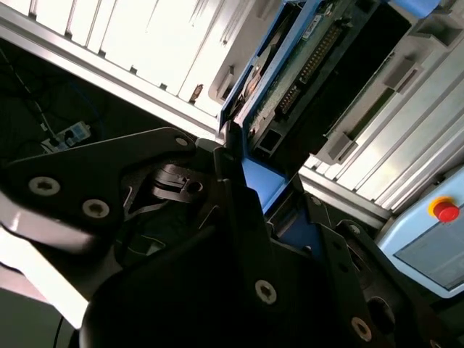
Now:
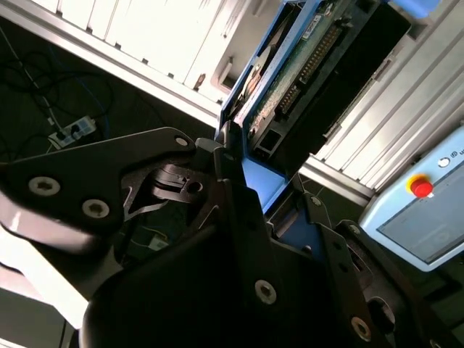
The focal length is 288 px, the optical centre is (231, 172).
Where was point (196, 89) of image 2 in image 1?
[192, 102]
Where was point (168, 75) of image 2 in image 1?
[160, 86]
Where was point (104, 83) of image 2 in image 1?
hidden
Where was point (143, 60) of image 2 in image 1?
[131, 69]
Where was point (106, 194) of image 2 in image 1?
on the gripper
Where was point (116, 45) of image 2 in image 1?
[100, 52]
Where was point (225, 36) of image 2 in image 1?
[224, 42]
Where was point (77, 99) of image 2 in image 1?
[70, 104]
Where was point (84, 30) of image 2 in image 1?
[62, 35]
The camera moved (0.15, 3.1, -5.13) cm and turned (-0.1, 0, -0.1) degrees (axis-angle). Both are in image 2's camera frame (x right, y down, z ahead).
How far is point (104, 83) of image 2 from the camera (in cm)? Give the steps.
Same point in image 1: hidden, so can't triangulate
Depth ≈ 123.7 cm
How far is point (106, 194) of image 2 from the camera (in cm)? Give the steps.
Same point in image 1: it moves with the camera, so can't triangulate
Depth ≈ 7.4 cm
